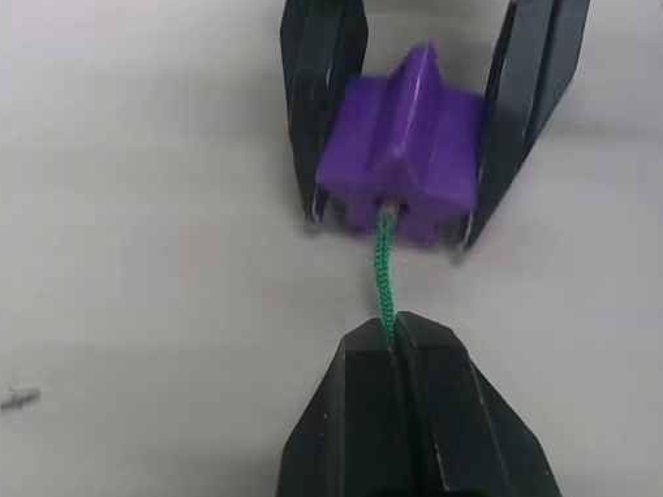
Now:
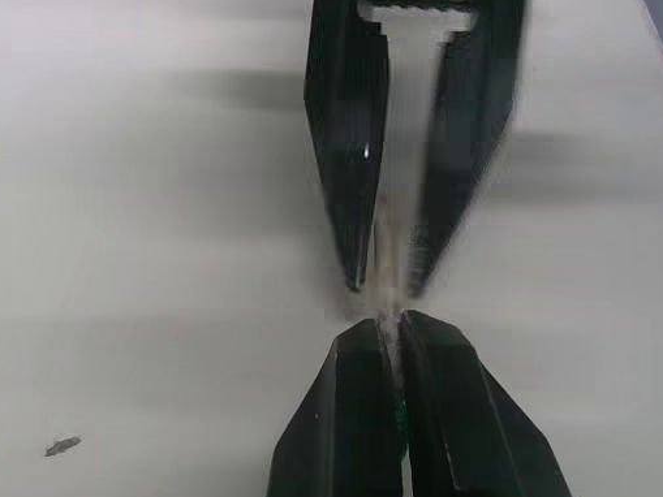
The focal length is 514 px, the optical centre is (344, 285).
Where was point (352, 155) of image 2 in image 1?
moved
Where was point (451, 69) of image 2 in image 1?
moved
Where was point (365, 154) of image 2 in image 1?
moved
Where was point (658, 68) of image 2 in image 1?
out of view
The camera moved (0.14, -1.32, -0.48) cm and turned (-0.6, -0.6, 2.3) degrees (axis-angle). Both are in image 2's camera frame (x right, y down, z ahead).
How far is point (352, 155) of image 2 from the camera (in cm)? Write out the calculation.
Match in image 1: it moved, so can't triangulate
Depth ≈ 10.8 cm
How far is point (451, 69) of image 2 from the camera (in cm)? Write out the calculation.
Match in image 1: it moved, so can't triangulate
Depth ≈ 9.9 cm
